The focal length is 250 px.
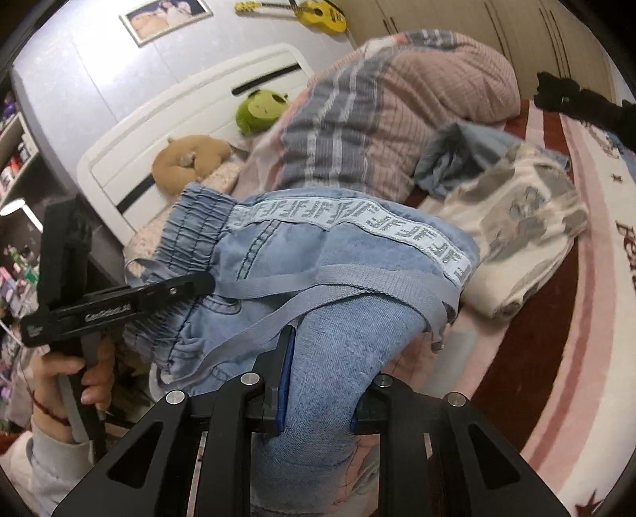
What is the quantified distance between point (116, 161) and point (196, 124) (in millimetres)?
427

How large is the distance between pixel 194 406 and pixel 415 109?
511mm

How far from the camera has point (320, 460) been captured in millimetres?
69

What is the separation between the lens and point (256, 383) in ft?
0.245

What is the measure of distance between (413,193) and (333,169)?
0.165 metres

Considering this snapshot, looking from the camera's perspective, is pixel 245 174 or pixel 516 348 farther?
pixel 245 174

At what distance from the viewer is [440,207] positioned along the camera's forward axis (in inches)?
14.32

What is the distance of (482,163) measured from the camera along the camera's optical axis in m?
0.313

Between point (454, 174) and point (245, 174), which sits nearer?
point (454, 174)

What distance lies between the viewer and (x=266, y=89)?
0.983m

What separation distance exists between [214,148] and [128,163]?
1.376ft

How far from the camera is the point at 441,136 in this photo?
34.6cm

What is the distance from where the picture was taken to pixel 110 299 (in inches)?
4.64

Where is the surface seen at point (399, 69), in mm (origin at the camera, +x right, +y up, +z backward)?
(160, 371, -317)

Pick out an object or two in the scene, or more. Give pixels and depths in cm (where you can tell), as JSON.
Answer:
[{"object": "cream folded garment", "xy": [529, 234]}, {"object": "grey drawstring", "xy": [318, 285]}, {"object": "white headboard", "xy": [191, 115], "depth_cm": 90.9}, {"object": "blue garment", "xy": [458, 160], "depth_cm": 35.3}, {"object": "bed", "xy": [557, 358]}, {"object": "brown plush toy", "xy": [191, 160], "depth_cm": 91.7}]

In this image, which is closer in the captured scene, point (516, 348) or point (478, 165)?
point (516, 348)

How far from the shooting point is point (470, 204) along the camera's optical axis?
0.251m

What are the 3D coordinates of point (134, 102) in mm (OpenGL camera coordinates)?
(-867, 820, -730)
